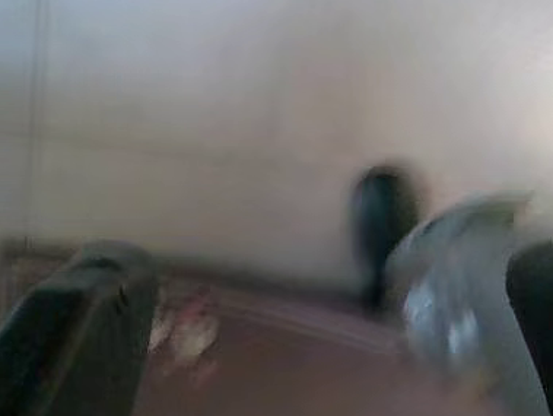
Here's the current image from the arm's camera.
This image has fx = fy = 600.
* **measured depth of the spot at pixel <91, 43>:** 24 inches.
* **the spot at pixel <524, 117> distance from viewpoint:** 23 inches.
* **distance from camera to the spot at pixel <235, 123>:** 24 inches.
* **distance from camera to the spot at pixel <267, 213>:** 24 inches.
